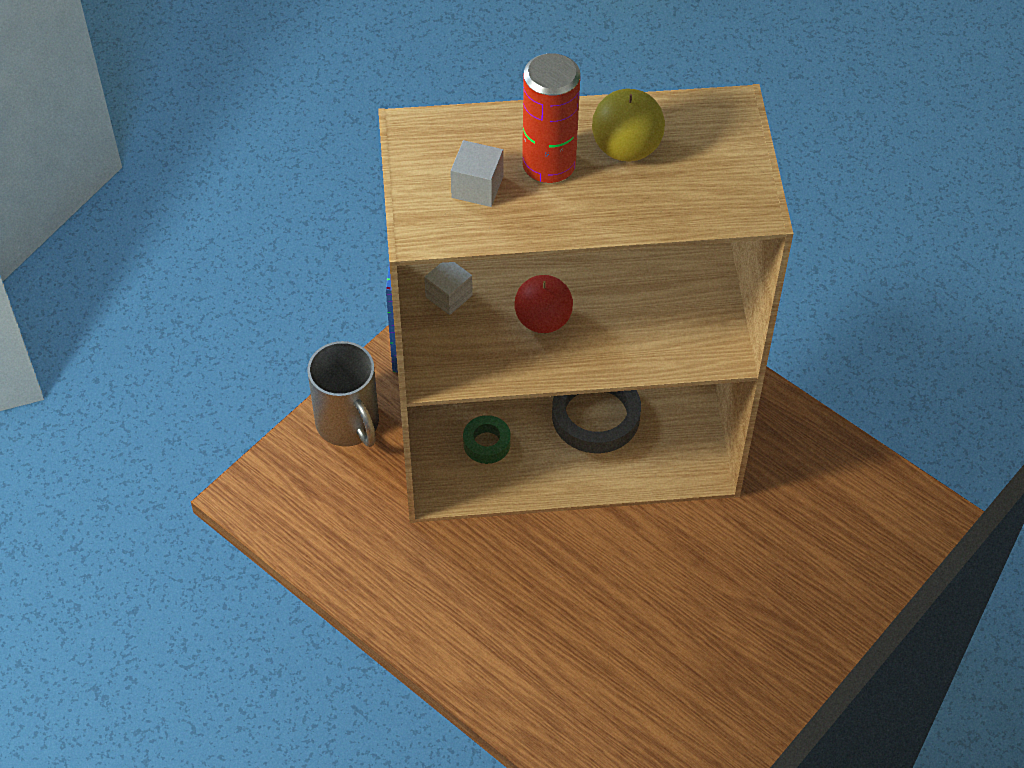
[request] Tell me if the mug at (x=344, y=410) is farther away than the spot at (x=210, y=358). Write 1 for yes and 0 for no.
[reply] 0
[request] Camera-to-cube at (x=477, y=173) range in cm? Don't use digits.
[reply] One hundred eighty-one centimetres.
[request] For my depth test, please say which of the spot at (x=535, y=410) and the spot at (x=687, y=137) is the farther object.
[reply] The spot at (x=535, y=410).
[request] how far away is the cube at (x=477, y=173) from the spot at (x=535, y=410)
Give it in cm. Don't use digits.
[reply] Fifty-four centimetres.
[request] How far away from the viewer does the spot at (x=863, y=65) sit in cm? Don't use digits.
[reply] Three hundred seventy-two centimetres.
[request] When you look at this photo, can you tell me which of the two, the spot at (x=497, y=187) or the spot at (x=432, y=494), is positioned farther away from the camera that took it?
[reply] The spot at (x=432, y=494).
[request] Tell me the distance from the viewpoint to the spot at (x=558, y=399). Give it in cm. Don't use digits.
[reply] Two hundred twenty-seven centimetres.
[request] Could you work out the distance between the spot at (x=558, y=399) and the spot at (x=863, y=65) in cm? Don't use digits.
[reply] One hundred seventy-one centimetres.
